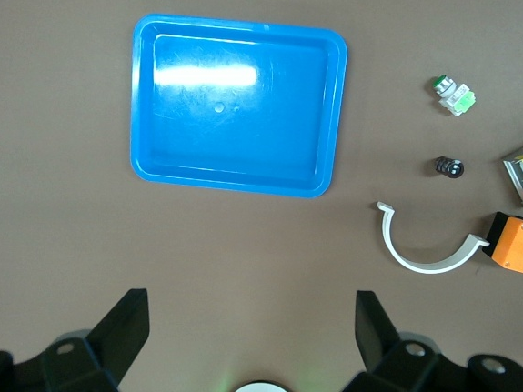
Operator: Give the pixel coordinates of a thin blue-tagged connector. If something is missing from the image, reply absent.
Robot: absent
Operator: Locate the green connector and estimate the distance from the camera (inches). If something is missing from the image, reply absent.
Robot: column 453, row 95, 21 inches
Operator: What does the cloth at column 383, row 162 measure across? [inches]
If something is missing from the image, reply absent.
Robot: absent
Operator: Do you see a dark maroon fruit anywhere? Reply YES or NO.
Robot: NO
